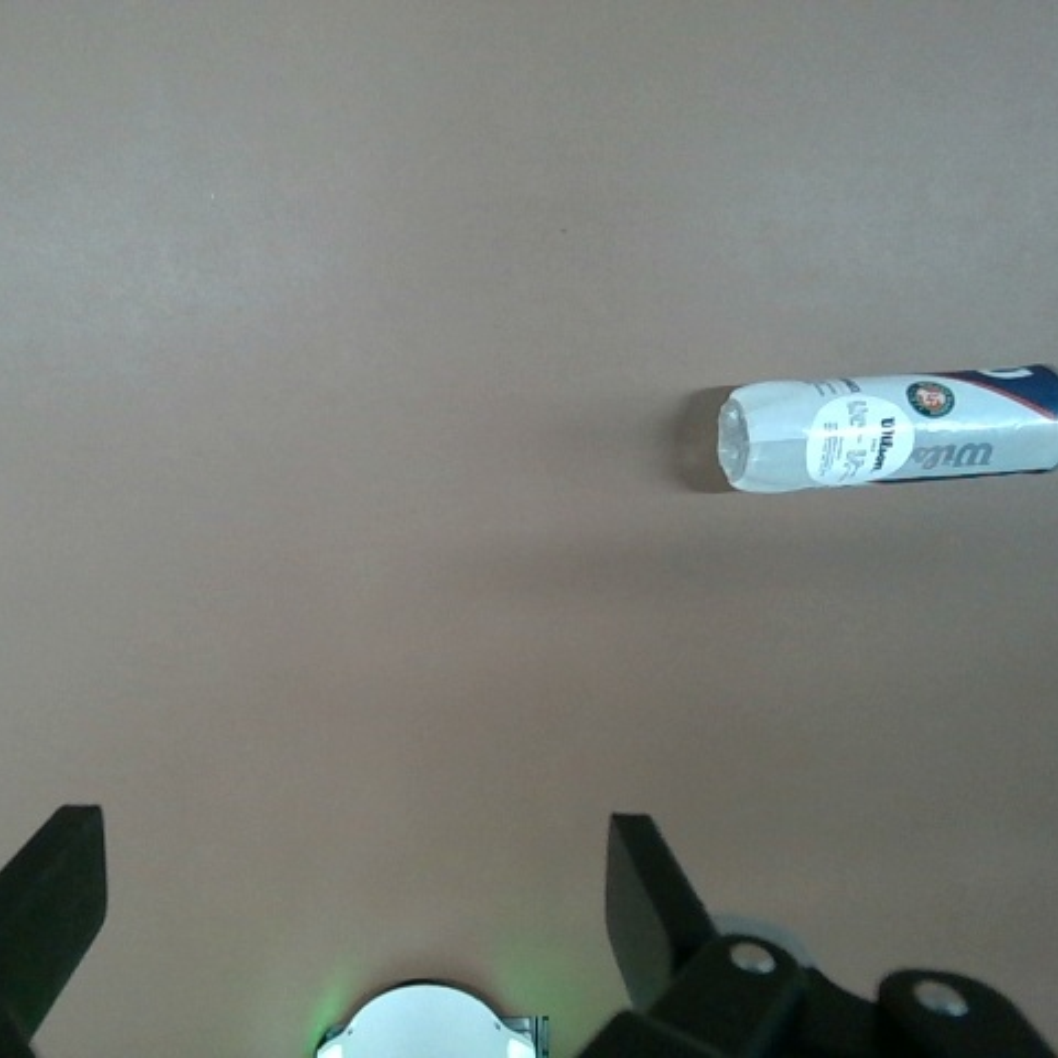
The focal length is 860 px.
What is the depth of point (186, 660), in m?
0.660
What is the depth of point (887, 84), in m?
0.567
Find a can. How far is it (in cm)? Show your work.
Location: (1001, 419)
Edge pixels: (895, 376), (902, 481)
Size in the image = √((902 − 895)² + (481 − 376)²) = 105 px
Physical size ≈ 7.0 cm
Depth = focal length × physical size / size in the image = 860 × 7.0 / 105 = 57.3 cm
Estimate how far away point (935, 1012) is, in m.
0.094
